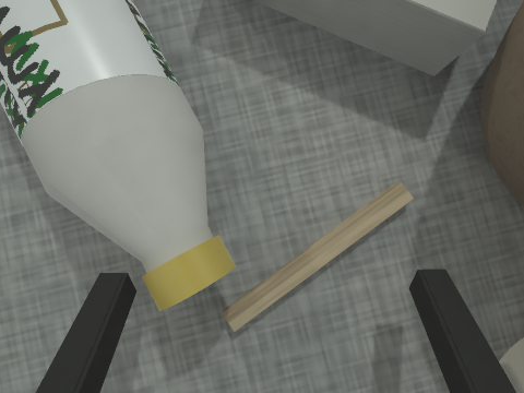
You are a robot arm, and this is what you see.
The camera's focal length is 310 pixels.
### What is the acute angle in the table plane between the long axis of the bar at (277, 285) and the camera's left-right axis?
approx. 36 degrees

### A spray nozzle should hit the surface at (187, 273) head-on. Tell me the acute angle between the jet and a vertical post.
approx. 11 degrees

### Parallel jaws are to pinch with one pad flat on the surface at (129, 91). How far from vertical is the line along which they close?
approx. 33 degrees

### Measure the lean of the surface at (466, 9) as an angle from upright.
approx. 90 degrees

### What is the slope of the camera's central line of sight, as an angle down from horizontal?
approx. 86 degrees

